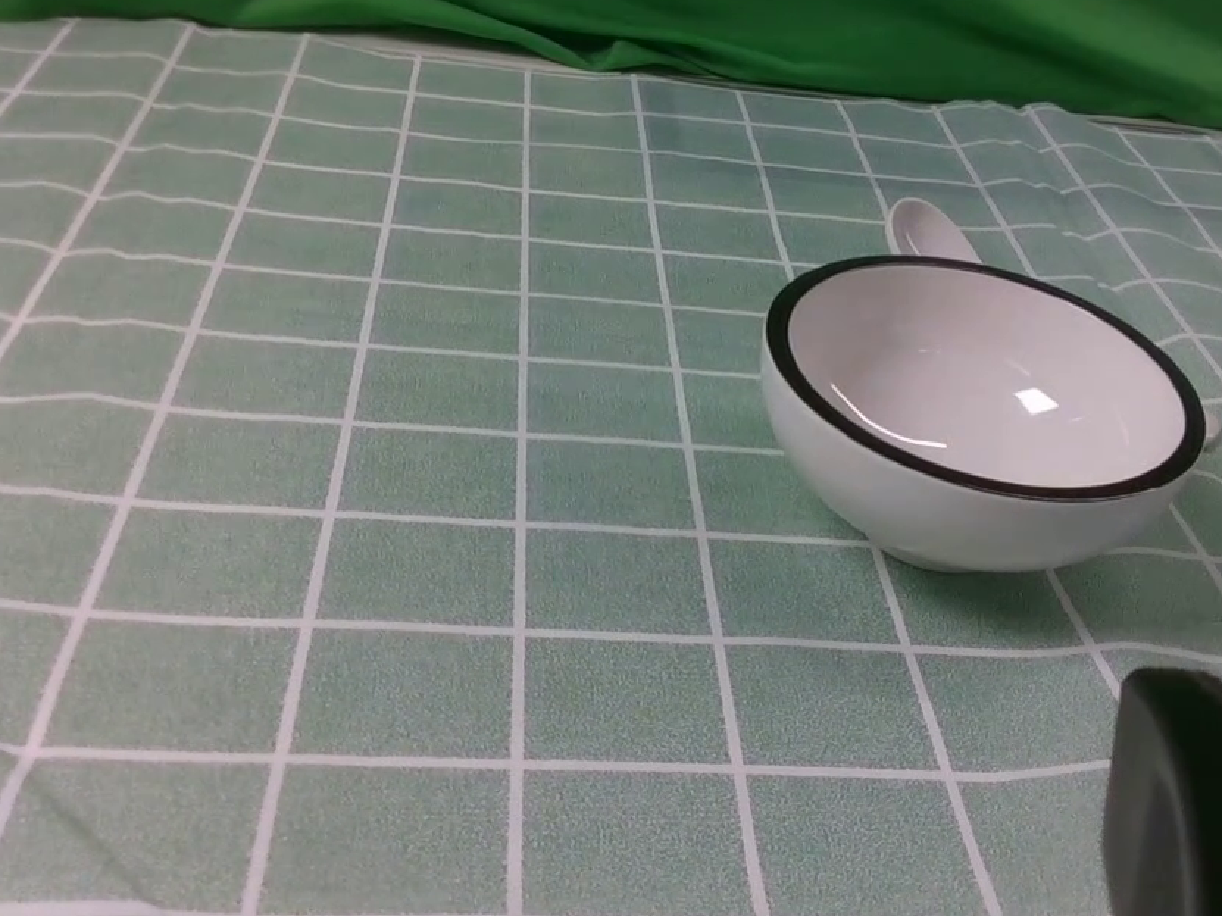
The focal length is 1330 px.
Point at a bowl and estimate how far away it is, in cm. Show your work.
Position in the image: (983, 415)
Opposite edges: (766, 408), (1203, 421)
Apparent span = √((1203 − 766)² + (421 − 408)²) = 437 px
Real span ≈ 11.1 cm
Depth = focal length × real span ÷ apparent span = 1330 × 11.1 ÷ 437 = 33.8 cm
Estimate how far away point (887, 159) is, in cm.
56.9
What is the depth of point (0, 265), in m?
0.40
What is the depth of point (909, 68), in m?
0.62
